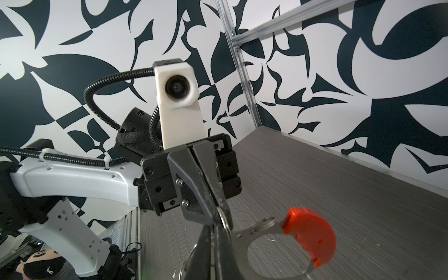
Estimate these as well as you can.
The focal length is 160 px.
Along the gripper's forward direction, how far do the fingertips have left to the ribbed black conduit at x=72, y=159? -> approximately 16.3 centimetres
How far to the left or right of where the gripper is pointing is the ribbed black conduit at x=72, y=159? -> left: 23.3 centimetres
